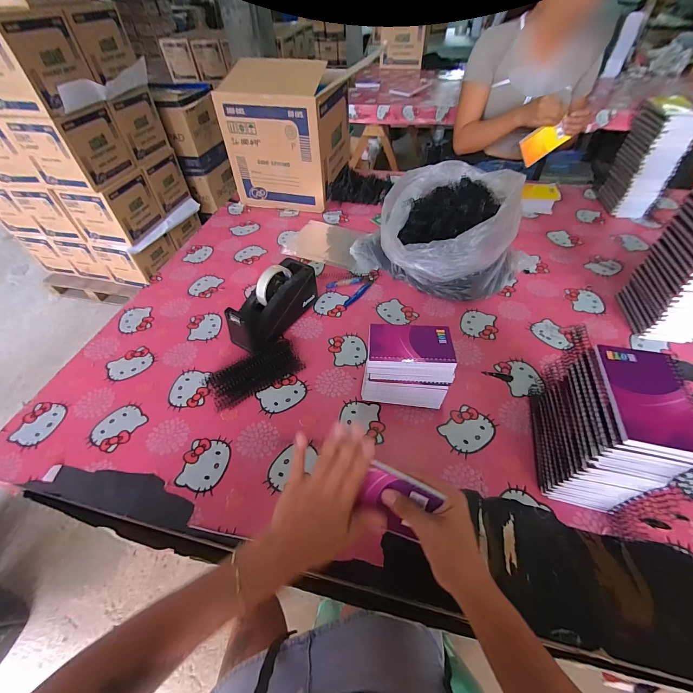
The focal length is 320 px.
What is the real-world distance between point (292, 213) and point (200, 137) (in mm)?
1732

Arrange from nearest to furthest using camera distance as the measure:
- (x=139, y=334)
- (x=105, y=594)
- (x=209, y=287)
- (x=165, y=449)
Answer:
(x=165, y=449)
(x=139, y=334)
(x=209, y=287)
(x=105, y=594)

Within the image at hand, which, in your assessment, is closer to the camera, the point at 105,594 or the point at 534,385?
the point at 534,385

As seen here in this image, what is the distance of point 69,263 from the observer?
222.5 centimetres

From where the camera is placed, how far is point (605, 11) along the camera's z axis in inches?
36.05

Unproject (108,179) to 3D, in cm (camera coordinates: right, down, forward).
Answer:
(-124.3, -87.1, 167.6)

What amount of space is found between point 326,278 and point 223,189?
7.063 ft

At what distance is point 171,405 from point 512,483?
1.870ft

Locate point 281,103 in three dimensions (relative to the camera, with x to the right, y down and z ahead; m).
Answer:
(-0.165, -0.621, 0.822)

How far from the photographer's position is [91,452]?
51.7 centimetres

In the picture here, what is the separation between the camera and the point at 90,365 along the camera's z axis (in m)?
0.65

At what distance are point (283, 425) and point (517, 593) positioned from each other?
0.38 m

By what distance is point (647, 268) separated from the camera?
2.080 ft

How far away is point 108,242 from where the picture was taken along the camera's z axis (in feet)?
6.24

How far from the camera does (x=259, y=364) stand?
1.966 ft

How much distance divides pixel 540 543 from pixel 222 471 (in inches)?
17.87

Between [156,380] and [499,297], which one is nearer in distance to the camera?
[156,380]

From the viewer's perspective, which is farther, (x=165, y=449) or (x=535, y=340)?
(x=535, y=340)

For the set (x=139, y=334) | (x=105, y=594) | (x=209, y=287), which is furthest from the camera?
(x=105, y=594)

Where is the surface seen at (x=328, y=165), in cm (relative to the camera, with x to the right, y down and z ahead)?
(-5.4, -54.1, 96.3)

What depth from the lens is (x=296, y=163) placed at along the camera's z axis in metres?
0.92

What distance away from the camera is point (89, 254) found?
2050 millimetres

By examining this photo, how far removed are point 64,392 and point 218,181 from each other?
2.29 metres
